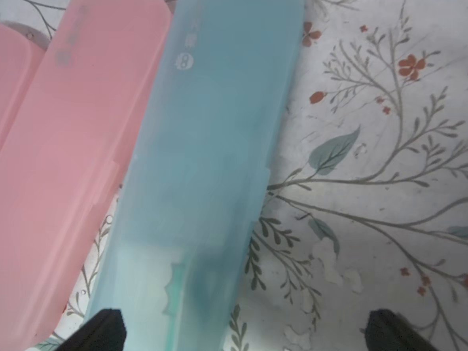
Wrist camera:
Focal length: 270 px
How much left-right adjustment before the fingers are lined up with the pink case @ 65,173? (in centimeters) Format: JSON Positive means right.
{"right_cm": -10.7}
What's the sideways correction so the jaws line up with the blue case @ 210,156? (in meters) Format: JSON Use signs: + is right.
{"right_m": -0.019}
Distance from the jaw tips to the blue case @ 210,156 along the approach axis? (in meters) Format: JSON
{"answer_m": 0.068}
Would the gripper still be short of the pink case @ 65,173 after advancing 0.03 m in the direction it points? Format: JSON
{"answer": true}
